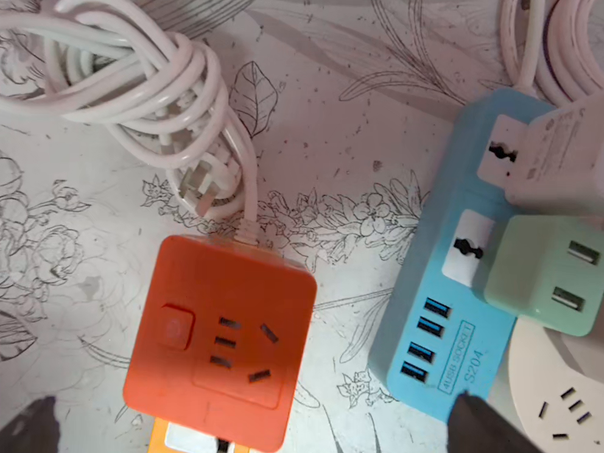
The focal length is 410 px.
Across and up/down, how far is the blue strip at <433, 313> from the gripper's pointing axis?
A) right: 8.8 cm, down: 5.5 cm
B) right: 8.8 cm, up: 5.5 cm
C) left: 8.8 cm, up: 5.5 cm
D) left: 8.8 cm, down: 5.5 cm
A)
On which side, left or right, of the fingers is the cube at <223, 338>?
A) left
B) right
A)
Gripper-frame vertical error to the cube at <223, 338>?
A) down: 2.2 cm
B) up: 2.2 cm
A)
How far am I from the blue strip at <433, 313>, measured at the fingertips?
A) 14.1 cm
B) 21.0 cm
A)
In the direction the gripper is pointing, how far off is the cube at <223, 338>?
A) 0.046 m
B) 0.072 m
A)
